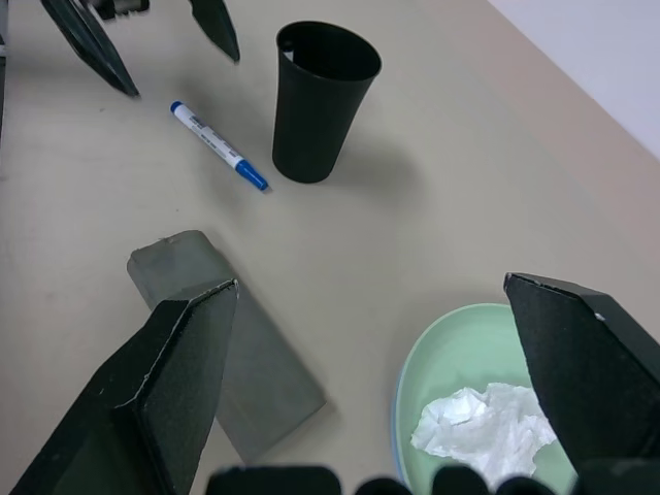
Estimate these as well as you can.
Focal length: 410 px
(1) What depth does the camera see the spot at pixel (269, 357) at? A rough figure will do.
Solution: 25cm
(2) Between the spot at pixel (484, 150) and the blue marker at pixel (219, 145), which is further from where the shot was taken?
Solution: the spot at pixel (484, 150)
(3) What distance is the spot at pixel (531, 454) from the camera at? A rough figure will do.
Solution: 26cm
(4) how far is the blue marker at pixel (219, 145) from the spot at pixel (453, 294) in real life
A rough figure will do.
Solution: 24cm
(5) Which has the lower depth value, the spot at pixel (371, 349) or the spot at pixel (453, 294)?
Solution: the spot at pixel (371, 349)
